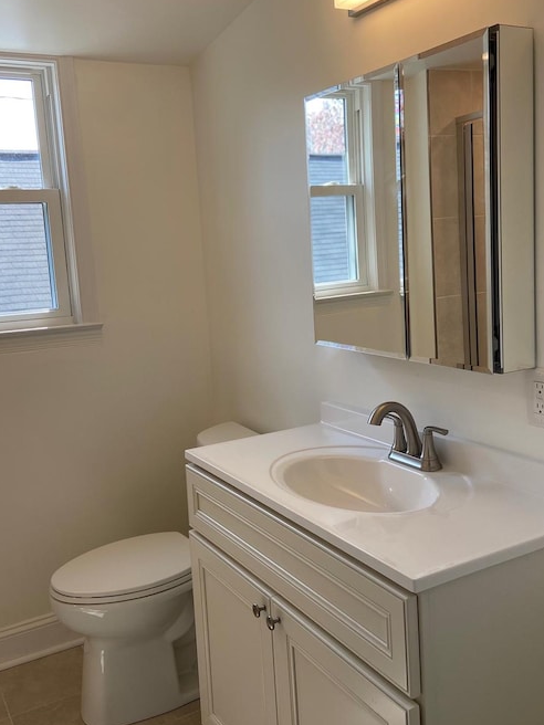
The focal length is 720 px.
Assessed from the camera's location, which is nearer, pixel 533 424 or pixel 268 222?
pixel 533 424

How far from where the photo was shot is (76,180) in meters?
2.61

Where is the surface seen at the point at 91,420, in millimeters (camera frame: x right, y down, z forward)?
(-699, 223, 2772)

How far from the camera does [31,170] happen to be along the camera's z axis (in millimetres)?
2655

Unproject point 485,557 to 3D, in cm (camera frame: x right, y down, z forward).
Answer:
(37, 34, 126)

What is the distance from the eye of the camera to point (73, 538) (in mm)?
2791

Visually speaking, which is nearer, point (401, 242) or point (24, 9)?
point (401, 242)

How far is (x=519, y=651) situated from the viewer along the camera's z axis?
4.39 feet

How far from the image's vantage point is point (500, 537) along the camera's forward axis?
1327 millimetres

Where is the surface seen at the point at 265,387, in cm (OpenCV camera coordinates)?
(-2, 9, 256)

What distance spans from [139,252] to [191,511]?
1153 mm

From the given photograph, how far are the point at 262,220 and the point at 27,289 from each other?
950 millimetres

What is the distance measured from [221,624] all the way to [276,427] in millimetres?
773

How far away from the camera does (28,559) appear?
8.91 feet

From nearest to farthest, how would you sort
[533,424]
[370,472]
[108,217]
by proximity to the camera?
1. [533,424]
2. [370,472]
3. [108,217]

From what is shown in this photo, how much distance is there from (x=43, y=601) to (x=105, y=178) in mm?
1625

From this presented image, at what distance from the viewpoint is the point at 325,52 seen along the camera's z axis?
1.99m

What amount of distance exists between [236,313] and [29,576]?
4.14 ft

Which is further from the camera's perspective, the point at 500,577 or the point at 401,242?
the point at 401,242

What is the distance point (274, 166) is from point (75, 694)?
1.90 m

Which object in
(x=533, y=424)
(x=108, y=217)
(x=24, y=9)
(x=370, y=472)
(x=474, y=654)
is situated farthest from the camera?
(x=108, y=217)

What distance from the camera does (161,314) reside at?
2858 millimetres

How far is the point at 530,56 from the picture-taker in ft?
4.59
